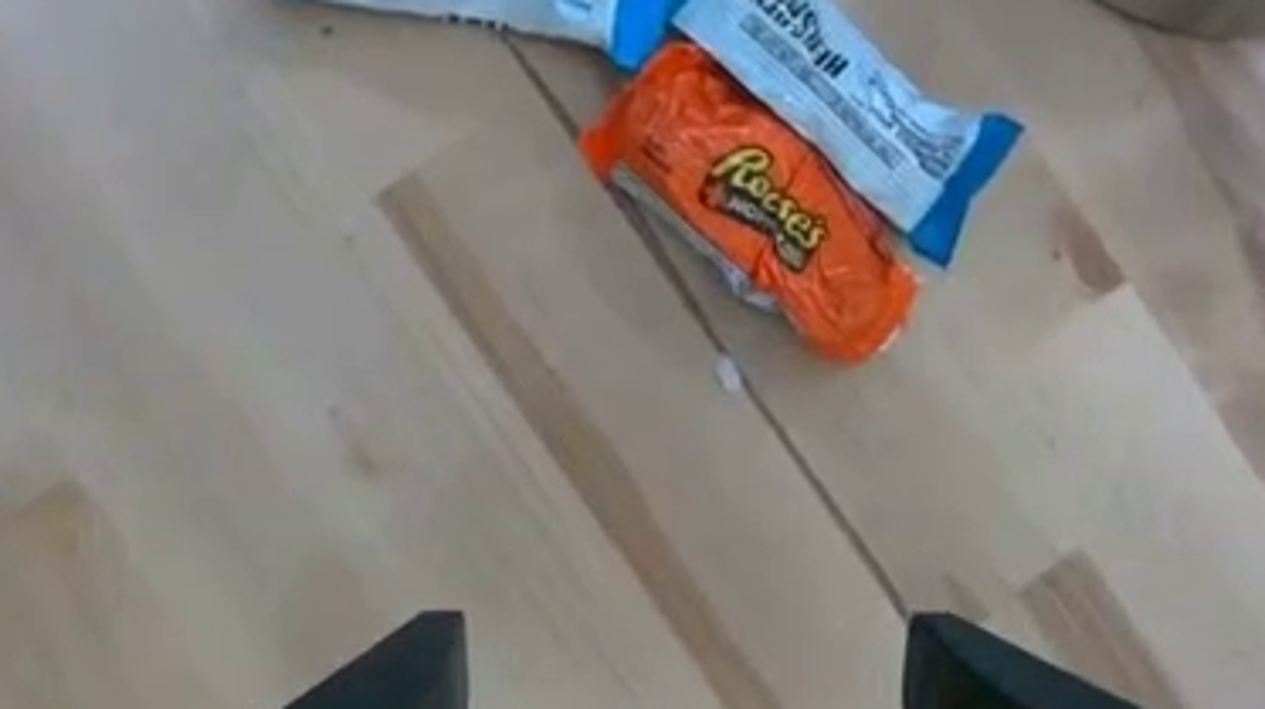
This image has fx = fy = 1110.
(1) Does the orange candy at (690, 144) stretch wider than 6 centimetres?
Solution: no
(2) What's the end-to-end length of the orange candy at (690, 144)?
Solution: 7.7 centimetres
